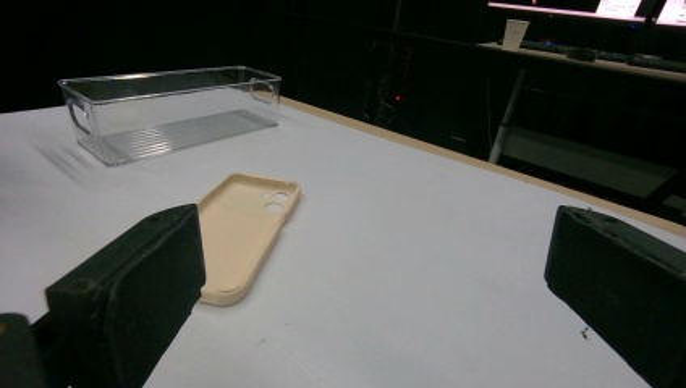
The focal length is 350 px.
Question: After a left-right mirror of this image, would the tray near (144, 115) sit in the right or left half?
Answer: Right

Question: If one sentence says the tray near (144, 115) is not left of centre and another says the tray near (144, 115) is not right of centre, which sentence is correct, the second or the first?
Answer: The second

